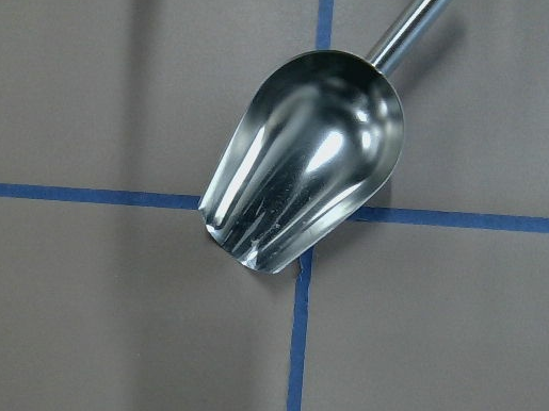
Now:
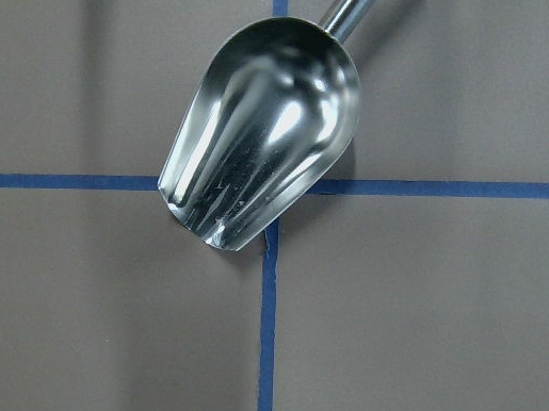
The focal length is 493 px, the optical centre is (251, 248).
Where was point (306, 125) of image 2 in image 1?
[347, 154]
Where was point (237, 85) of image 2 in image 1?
[281, 112]
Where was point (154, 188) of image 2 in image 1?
[192, 208]
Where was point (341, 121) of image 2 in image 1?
[382, 152]
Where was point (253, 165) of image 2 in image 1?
[291, 190]
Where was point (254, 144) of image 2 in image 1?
[293, 170]
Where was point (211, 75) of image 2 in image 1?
[257, 101]
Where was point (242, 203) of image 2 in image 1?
[279, 227]
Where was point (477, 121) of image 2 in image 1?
[512, 157]
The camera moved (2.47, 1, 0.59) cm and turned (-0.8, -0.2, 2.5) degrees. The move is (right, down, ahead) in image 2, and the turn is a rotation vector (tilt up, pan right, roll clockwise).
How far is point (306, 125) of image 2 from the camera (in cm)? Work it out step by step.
Match in image 1: (347, 154)
Lens distortion: small
Corrected for the turn = (347, 154) rotated by (0.8, 0.2, -2.5) degrees = (345, 143)
Parallax in x = 345 - 306 = 39 px
Pixels from centre = 345 - 251 = 94 px
Depth = (focal length * move right - pixels from centre * move ahead) / parallax = (493 * 2.47 - 94 * 0.59) / 39 = (1217.71 - 55.46) / 39 = 1162.25 / 39 = 29.8 cm
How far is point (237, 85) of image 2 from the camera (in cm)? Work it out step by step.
Match in image 1: (281, 112)
Lens distortion: small
Corrected for the turn = (281, 112) rotated by (0.8, 0.2, -2.5) degrees = (277, 103)
Parallax in x = 277 - 237 = 40 px
Pixels from centre = 277 - 251 = 26 px
Depth = (focal length * move right - pixels from centre * move ahead) / parallax = (493 * 2.47 - 26 * 0.59) / 40 = (1217.71 - 15.34) / 40 = 1202.37 / 40 = 30.1 cm
